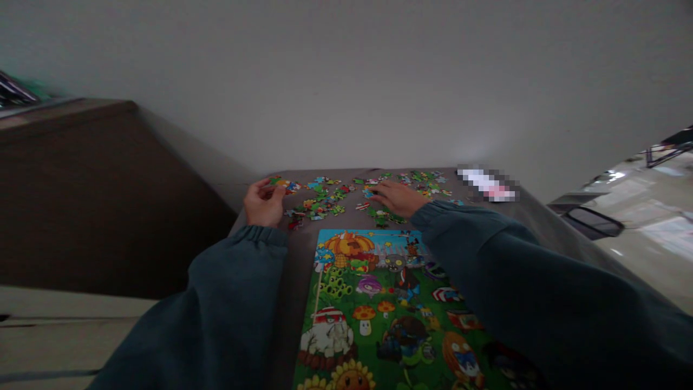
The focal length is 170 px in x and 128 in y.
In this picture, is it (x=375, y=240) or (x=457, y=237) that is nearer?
(x=457, y=237)

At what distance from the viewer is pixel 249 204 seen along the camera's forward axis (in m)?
0.295

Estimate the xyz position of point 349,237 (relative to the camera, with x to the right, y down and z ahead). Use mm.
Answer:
(-3, 106, 330)

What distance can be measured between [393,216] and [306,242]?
7.56 inches

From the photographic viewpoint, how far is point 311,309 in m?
0.234

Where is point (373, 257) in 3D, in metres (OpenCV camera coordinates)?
(0.038, 0.142, 0.299)

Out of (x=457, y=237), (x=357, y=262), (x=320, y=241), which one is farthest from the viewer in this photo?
(x=320, y=241)

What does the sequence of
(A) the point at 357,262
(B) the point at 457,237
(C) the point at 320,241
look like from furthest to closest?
(C) the point at 320,241, (A) the point at 357,262, (B) the point at 457,237

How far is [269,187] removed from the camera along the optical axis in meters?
0.344

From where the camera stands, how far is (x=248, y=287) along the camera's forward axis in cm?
19.8

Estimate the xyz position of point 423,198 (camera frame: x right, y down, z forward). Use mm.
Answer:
(128, 6, 310)

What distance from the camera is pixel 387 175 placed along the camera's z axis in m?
0.498

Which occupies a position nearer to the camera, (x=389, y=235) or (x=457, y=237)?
(x=457, y=237)

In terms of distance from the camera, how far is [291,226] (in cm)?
34.4

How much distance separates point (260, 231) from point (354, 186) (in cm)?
25.4

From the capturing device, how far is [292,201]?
40.2 centimetres

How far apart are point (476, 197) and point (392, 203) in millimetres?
279

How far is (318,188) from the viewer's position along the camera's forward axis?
1.441 ft

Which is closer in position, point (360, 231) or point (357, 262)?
point (357, 262)

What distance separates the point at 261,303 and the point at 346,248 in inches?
5.95

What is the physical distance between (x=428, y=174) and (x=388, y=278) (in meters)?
0.383

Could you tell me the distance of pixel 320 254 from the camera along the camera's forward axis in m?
0.299

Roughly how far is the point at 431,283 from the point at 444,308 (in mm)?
39
